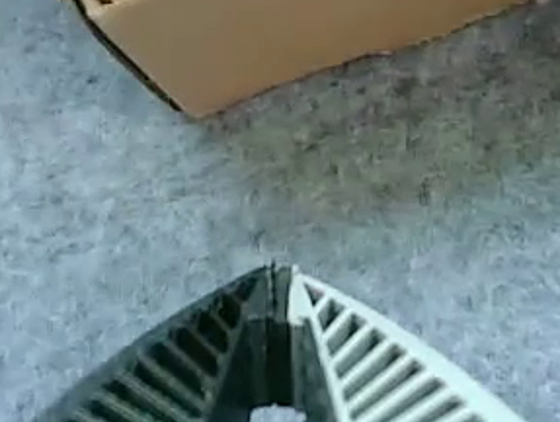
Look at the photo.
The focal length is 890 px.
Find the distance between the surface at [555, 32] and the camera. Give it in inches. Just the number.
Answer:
7.5
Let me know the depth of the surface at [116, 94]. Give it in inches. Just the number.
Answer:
8.3
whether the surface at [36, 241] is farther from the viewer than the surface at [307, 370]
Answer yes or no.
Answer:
Yes.
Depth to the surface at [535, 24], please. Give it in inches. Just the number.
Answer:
7.6
